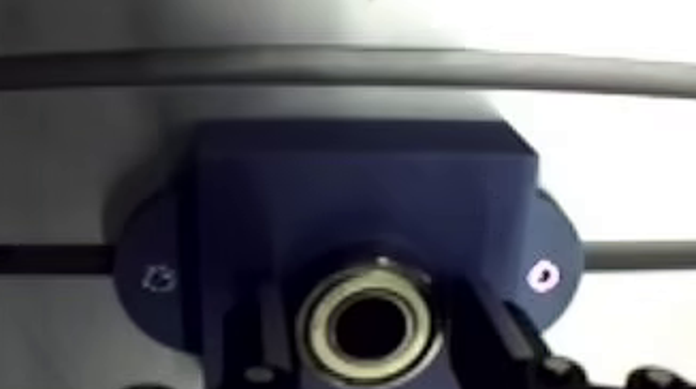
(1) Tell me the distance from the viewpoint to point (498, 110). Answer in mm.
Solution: Approximately 199 mm
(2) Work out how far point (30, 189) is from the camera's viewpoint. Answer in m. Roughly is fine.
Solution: Approximately 0.19 m
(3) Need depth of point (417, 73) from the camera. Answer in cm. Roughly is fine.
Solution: Approximately 20 cm
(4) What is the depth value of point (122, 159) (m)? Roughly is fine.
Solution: Approximately 0.19 m
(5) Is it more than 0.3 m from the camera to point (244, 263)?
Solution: Nope
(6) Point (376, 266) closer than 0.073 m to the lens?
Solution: Nope
